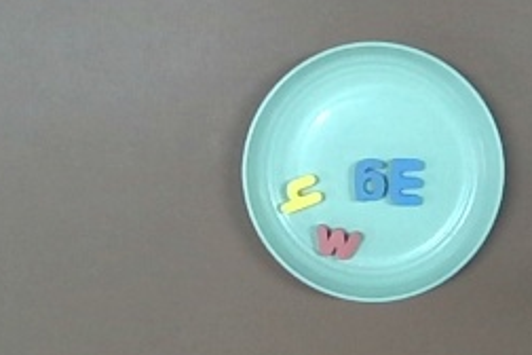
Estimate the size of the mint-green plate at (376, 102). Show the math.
True span ≈ 20.0 cm
Edge pixels: (243, 172), (503, 172)
Span in the image = 503 - 243 = 260 px
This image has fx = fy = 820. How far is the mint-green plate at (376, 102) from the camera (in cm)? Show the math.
Distance = focal length × true span / span in the image = 820 × 20.0 / 260 = 63.1 cm
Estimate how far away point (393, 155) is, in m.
0.65
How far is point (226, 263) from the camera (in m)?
0.66
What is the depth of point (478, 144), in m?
0.64
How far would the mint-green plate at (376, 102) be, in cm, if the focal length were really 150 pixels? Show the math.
Distance = focal length × true span / span in the image = 150 × 20.0 / 260 = 11.5 cm
